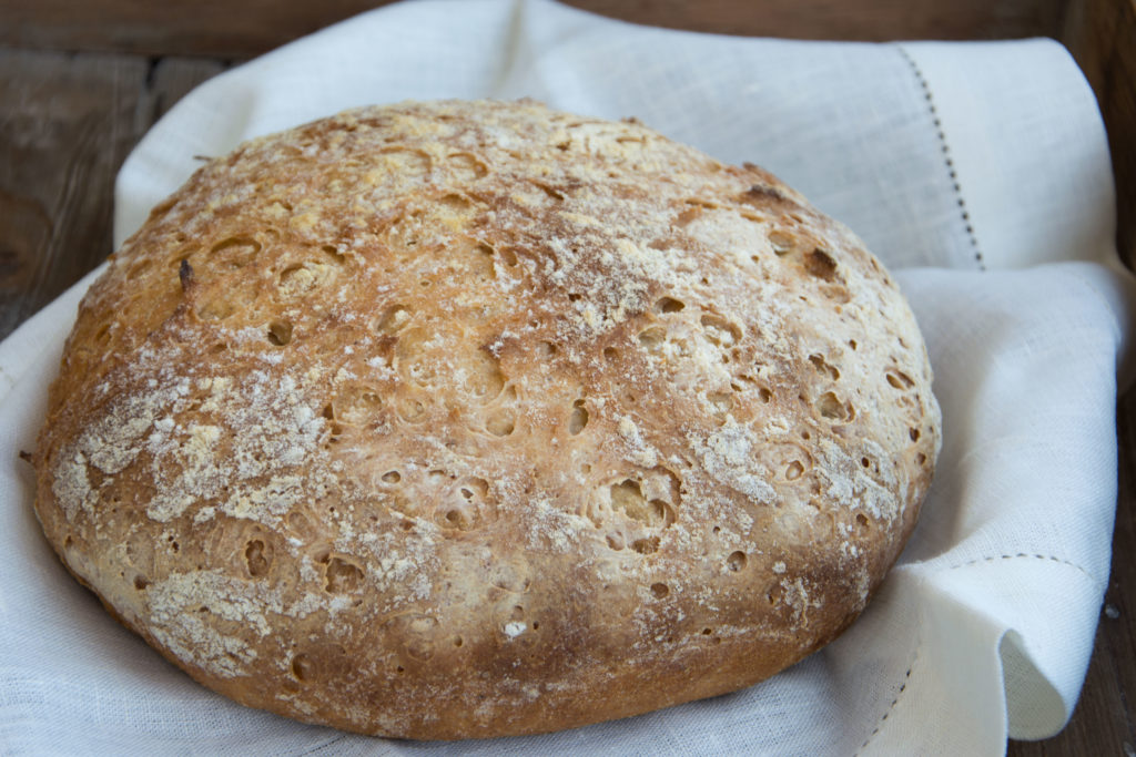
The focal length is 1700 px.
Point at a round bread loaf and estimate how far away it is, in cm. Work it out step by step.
Pixel: (484, 422)
Opposite edges: (41, 436), (934, 416)
Apparent span = √((934 - 41)² + (436 - 416)²) = 893 px
True span ≈ 24.0 cm
Depth = focal length × true span / apparent span = 1700 × 24.0 / 893 = 45.7 cm
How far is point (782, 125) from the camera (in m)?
0.627
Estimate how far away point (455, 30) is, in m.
0.671
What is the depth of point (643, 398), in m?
0.459
